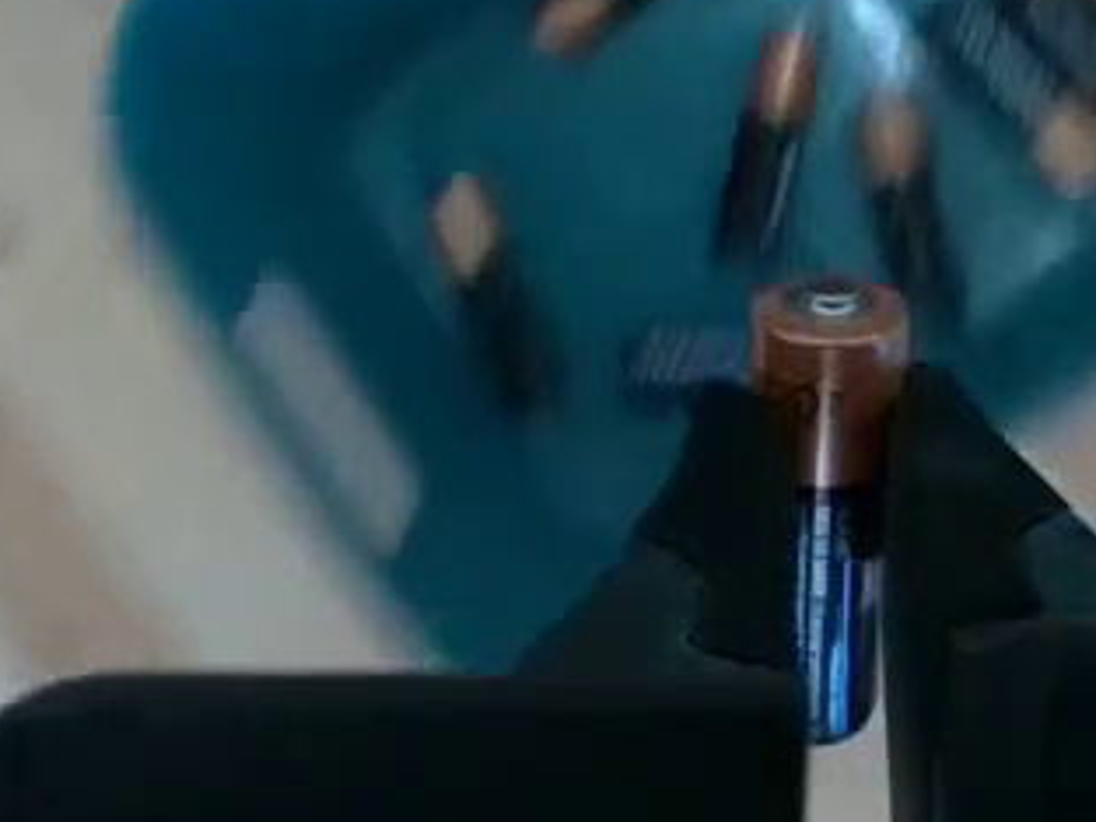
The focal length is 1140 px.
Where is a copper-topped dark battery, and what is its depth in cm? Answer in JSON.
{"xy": [831, 327], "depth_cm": 9.9}
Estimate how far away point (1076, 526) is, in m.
0.076
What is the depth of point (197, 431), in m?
0.255
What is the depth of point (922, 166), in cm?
23.4
